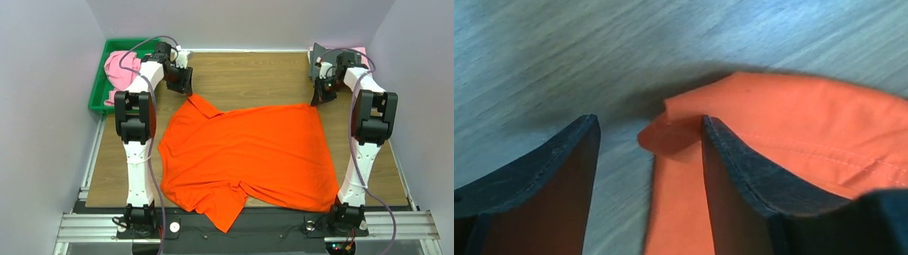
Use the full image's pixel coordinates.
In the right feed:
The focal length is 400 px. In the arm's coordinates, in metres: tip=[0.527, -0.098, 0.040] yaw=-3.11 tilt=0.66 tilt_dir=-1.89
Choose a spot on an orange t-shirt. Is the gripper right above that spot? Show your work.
Orange t-shirt: at (806, 130)
Where the gripper would land: (639, 106)
Gap right in the picture ≈ 0.077 m
Gap up in the picture ≈ -0.017 m
Picture right, in the arm's axes = (cos(yaw), sin(yaw)) = (cos(-3.11), sin(-3.11)) = (-1.000, -0.032)
Picture up, in the arm's axes = (-sin(yaw), cos(yaw)) = (0.032, -1.000)
Move = gap right * picture right + gap up * picture up = 0.077 * (-1.000, -0.032) + (-0.017) * (0.032, -1.000) = (-0.078, 0.015) m
New position = tip + move = (0.527, -0.098) + (-0.078, 0.015) = (0.449, -0.083) m
Distance to move = sqrt((-0.078)^2 + 0.015^2) = 0.079 m
Lined up (within 0.02 m)? 0.079 >= 0.02, so no
